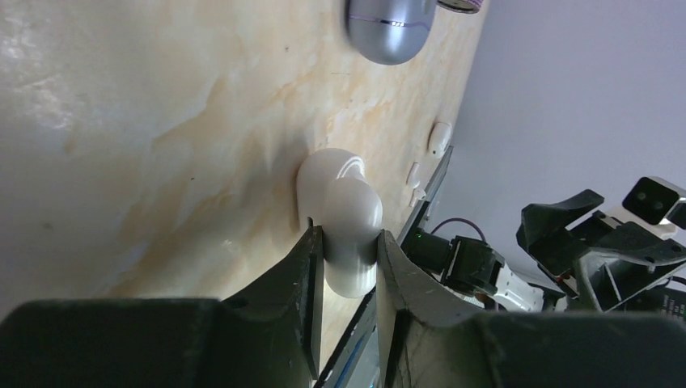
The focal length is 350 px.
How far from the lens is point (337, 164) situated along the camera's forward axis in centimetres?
14.5

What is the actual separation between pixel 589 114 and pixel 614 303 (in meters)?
0.475

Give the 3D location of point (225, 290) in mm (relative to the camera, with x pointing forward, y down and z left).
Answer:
(137, 38, 49)

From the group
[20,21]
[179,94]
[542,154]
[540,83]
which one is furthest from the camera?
[542,154]

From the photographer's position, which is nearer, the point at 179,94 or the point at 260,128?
the point at 179,94

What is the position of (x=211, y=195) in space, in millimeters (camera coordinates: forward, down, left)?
(111, 0, 44)

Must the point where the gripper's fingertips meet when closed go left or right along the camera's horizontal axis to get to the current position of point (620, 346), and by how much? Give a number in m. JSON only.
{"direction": "right", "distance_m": 0.025}

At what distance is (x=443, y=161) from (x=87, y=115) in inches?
28.99

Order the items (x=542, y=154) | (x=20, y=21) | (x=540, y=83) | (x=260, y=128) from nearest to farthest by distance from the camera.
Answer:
(x=20, y=21) < (x=260, y=128) < (x=540, y=83) < (x=542, y=154)

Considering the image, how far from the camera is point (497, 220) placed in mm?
864

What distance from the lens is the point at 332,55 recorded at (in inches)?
6.00

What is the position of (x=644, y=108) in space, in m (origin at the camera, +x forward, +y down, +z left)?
(0.617, -0.152, -0.528)

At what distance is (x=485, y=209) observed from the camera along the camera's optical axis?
0.863m

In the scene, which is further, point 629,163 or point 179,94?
point 629,163

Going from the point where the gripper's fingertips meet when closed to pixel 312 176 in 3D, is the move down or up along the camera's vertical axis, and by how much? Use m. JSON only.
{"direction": "up", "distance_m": 0.027}

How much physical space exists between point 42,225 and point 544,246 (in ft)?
1.380

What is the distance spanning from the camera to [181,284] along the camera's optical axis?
0.369ft

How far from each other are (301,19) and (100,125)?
0.078 metres

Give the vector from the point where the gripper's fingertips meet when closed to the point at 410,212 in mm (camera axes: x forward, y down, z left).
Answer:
(423, 12, -101)

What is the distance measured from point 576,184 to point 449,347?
836 millimetres

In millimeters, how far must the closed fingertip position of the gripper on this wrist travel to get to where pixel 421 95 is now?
234

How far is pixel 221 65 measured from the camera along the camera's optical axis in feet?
0.318

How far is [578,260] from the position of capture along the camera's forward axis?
290mm

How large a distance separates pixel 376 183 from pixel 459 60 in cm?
30.0

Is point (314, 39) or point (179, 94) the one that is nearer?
point (179, 94)

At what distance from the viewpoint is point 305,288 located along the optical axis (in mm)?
89

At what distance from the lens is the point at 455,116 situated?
0.679m
